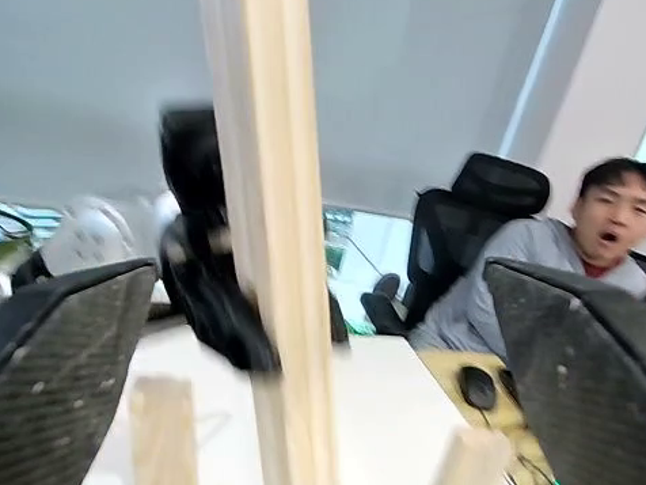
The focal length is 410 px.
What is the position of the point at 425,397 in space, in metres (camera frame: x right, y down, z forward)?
(0.170, 0.257, 0.685)

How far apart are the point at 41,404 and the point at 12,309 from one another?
0.050 feet

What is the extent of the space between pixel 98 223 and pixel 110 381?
214mm

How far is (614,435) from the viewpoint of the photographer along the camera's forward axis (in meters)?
0.06

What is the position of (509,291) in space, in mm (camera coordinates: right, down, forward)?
(40, 10, 87)

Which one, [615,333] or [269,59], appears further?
[269,59]

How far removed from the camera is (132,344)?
8.8cm

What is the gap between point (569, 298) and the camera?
2.69 inches

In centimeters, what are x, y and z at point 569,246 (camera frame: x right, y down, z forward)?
(63.0, 1.0, 105.6)

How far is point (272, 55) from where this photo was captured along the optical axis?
9.8cm

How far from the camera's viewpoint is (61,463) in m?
0.07

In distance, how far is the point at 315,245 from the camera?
115 mm

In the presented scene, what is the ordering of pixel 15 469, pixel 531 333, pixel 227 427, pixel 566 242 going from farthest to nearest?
pixel 566 242
pixel 227 427
pixel 531 333
pixel 15 469

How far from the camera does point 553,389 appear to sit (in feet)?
0.23

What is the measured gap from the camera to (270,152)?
9.9 centimetres

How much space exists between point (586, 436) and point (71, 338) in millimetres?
82

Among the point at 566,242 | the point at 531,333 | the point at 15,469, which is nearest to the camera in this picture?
the point at 15,469

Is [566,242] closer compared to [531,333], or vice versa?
[531,333]

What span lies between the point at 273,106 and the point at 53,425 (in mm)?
76

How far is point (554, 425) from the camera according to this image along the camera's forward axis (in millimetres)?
71

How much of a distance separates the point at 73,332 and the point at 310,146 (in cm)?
6.5

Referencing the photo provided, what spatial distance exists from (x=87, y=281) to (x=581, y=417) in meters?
0.08
